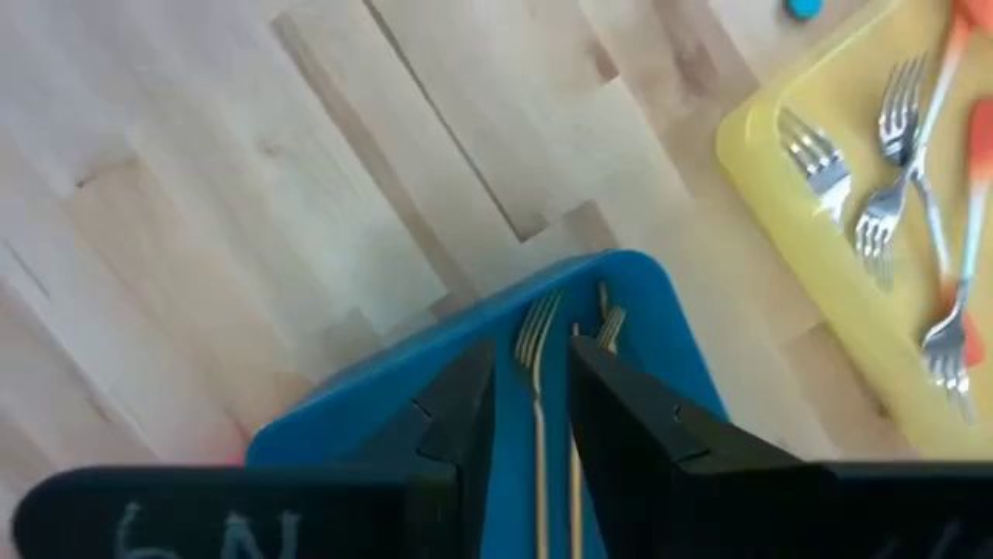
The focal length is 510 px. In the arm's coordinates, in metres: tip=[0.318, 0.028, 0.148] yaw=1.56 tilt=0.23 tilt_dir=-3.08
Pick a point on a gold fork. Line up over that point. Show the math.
Gold fork: pixel (539, 319)
Where the gripper would land: (521, 283)
Error right in the image ~ 0.010 m
Error up in the image ~ -0.021 m
Image right, in the arm's axes = (cos(yaw), sin(yaw)) = (cos(1.56), sin(1.56)) = (0.011, 1.000)
Image up, in the arm's axes = (-sin(yaw), cos(yaw)) = (-1.000, 0.011)
Move = error right * image right + error up * image up = 0.010 * (0.011, 1.000) + (-0.021) * (-1.000, 0.011) = (0.021, 0.010) m
Goal = tip + move = (0.318, 0.028) + (0.021, 0.010) = (0.339, 0.038) m
Distance to move = sqrt(0.021**2 + 0.010**2) = 0.023 m
Lined up before the move (within 0.02 m)? 0.023 >= 0.02, so no
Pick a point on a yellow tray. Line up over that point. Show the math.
Yellow tray: pixel (832, 86)
Where the gripper would land: (521, 283)
Error right in the image ~ 0.159 m
Error up in the image ~ 0.097 m
Image right, in the arm's axes = (cos(yaw), sin(yaw)) = (cos(1.56), sin(1.56)) = (0.011, 1.000)
Image up, in the arm's axes = (-sin(yaw), cos(yaw)) = (-1.000, 0.011)
Move = error right * image right + error up * image up = 0.159 * (0.011, 1.000) + 0.097 * (-1.000, 0.011) = (-0.095, 0.160) m
Goal = tip + move = (0.318, 0.028) + (-0.095, 0.160) = (0.223, 0.188) m
Distance to move = sqrt((-0.095)**2 + 0.160**2) = 0.186 m
Lined up before the move (within 0.02 m)? 0.186 >= 0.02, so no
